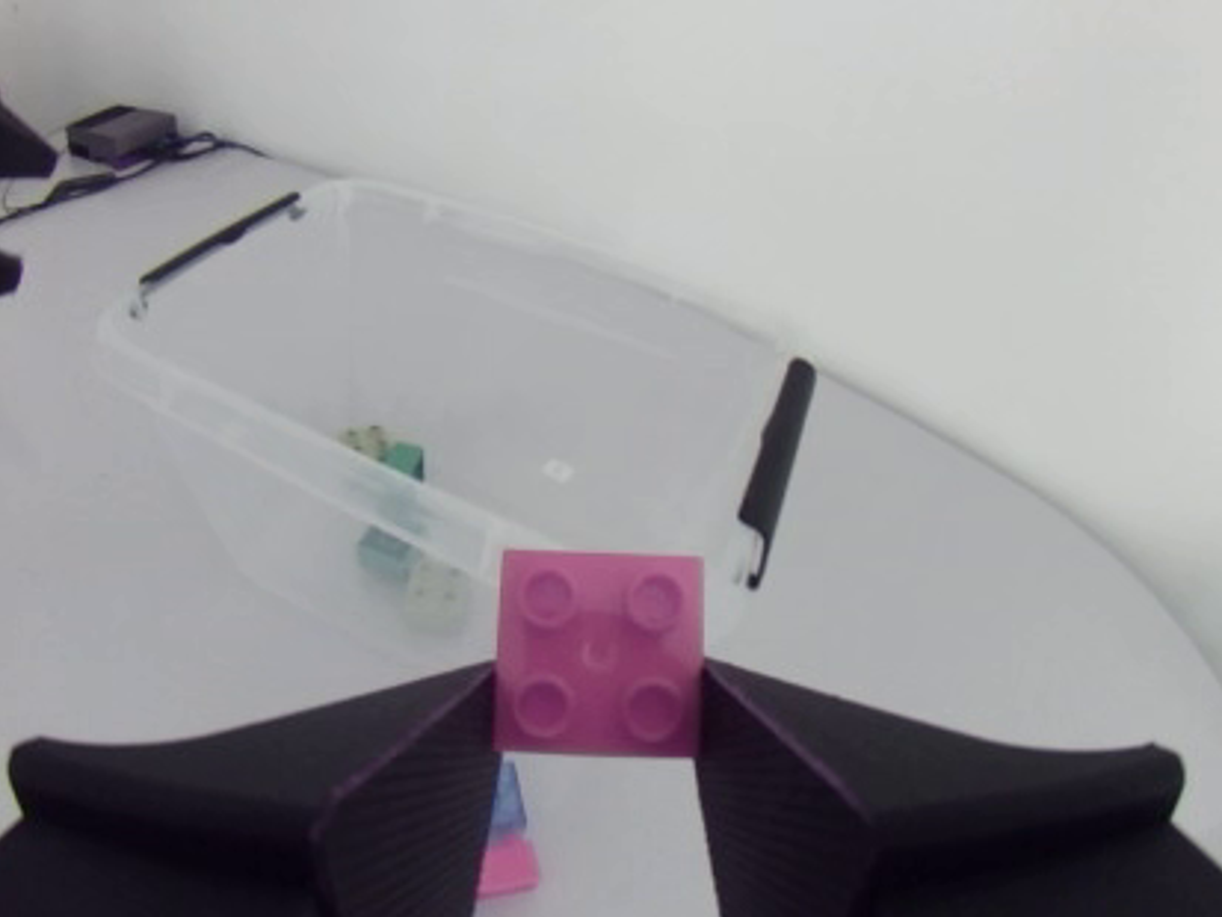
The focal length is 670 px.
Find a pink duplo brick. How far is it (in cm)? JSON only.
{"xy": [608, 649], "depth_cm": 9.9}
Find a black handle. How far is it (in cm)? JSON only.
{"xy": [773, 468], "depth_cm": 22.3}
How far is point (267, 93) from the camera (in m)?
0.71
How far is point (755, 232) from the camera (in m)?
0.56
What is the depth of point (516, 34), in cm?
53.3
